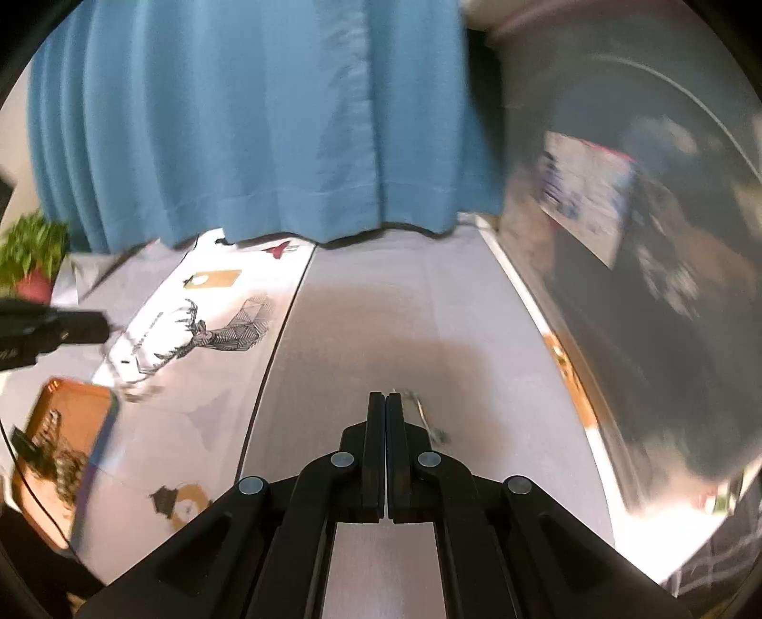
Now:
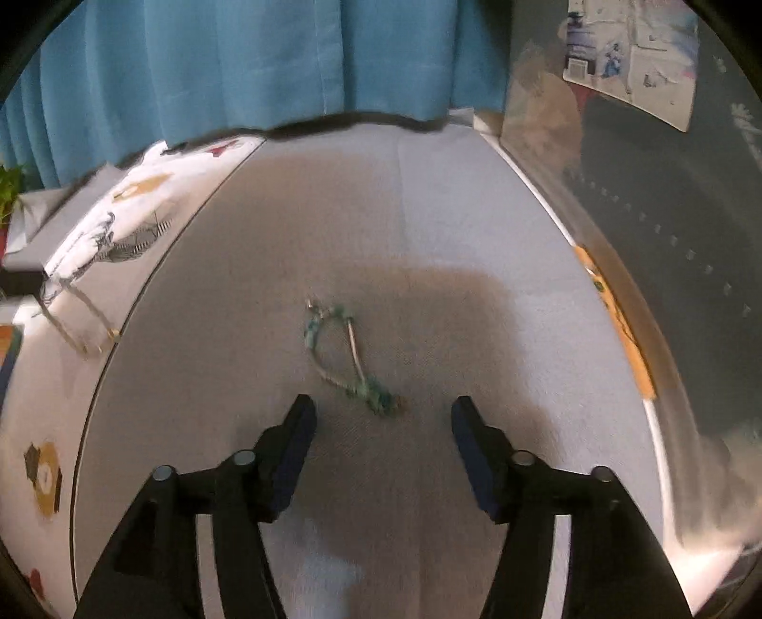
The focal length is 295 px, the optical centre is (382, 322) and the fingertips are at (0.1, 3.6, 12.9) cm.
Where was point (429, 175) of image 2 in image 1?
[450, 288]
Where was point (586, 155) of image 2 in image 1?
[556, 266]
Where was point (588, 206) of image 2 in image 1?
[557, 303]
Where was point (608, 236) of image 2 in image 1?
[568, 326]
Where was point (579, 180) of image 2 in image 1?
[552, 284]
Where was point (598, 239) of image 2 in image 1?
[563, 327]
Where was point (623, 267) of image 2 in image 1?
[576, 346]
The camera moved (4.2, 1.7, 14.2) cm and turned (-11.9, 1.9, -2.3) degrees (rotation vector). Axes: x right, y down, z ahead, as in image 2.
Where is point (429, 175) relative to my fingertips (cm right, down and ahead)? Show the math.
Same point in image 1: (450, 288)
Lens distortion: too large to triangulate
Depth by eye ≈ 27.6 cm
Right of the camera ≈ 5.0 cm
Down from the camera ≈ -15.3 cm
From the fingertips = (right, down, depth) - fingertips = (5.0, -15.3, 27.6) - (0.1, 3.6, 12.9) = (4.9, -18.9, 14.7) cm
Between the fingers? no
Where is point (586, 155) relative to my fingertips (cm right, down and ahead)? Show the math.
Same point in image 1: (556, 266)
Lens distortion: too large to triangulate
Depth by eye ≈ 18.4 cm
Right of the camera ≈ 18.3 cm
Down from the camera ≈ -15.0 cm
From the fingertips = (right, down, depth) - fingertips = (18.3, -15.0, 18.4) - (0.1, 3.6, 12.9) = (18.2, -18.6, 5.5) cm
Between the fingers? no
